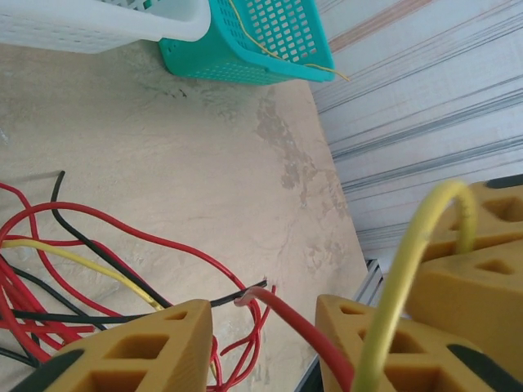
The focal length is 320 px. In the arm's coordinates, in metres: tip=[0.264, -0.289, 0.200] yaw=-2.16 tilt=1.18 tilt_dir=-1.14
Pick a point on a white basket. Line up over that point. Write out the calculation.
White basket: pixel (82, 26)
Where the gripper would land: (260, 310)
Gap right in the image ≈ -0.050 m
Gap up in the image ≈ 0.139 m
Image right, in the arm's axes = (cos(yaw), sin(yaw)) = (cos(-2.16), sin(-2.16)) = (-0.556, -0.831)
Image up, in the arm's axes = (-sin(yaw), cos(yaw)) = (0.831, -0.556)
Move = gap right × image right + gap up × image up = -0.050 × (-0.556, -0.831) + 0.139 × (0.831, -0.556) = (0.143, -0.036) m
New position = tip + move = (0.264, -0.289) + (0.143, -0.036) = (0.407, -0.325) m
Length of the move = √(0.143² + (-0.036)²) = 0.147 m
Lined up before the move (within 0.02 m)? 0.147 ≥ 0.02, so no
